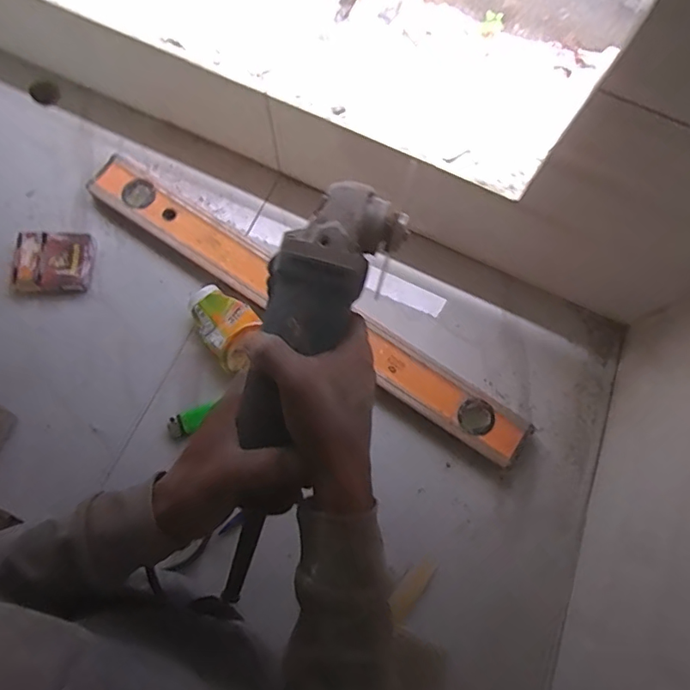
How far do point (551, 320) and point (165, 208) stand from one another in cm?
48.7

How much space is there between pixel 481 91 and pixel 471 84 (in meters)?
0.044

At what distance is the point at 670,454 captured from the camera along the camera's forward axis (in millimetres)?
468

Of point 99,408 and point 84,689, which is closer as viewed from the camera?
point 84,689

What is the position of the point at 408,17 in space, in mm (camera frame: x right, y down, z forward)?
(225, -1153, 1834)

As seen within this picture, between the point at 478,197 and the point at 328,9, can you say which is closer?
the point at 478,197

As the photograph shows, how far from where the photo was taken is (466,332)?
630mm

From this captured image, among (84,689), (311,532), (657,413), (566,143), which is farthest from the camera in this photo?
(657,413)

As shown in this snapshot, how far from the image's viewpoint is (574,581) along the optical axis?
0.536 metres

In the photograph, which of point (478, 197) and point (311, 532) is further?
point (478, 197)

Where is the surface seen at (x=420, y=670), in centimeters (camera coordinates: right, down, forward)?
(7.4, 32.0, 51.1)

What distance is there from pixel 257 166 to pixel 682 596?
619mm

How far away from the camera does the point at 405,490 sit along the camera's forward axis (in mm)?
580

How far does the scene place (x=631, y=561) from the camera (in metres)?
0.458

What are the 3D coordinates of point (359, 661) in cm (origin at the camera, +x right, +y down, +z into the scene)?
(0.9, 19.4, 32.0)

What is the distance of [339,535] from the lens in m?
0.334

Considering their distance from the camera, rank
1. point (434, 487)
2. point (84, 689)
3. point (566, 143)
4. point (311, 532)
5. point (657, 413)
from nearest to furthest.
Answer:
point (84, 689) → point (311, 532) → point (566, 143) → point (657, 413) → point (434, 487)

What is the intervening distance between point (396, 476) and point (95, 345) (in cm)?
38.2

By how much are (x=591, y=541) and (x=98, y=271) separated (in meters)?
0.626

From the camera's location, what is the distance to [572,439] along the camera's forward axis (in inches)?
23.32

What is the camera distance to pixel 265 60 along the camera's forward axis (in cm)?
195.9

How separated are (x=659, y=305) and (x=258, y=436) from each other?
0.446 metres

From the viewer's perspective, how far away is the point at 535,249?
572 millimetres
